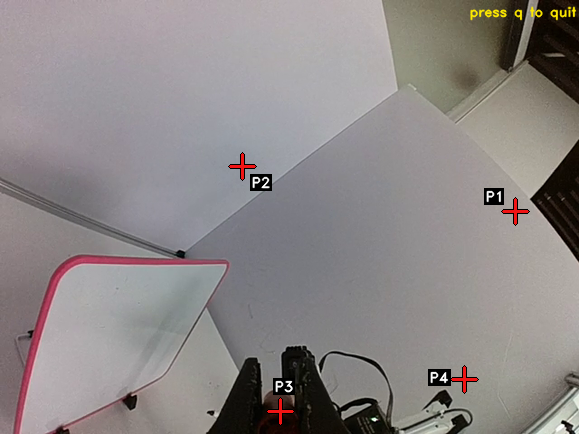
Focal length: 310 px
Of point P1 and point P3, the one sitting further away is point P1.
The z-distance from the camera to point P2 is 88.9cm.
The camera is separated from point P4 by 61.3cm.
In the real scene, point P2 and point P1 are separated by 80.4cm, point to point.
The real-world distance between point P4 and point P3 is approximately 81.9cm.
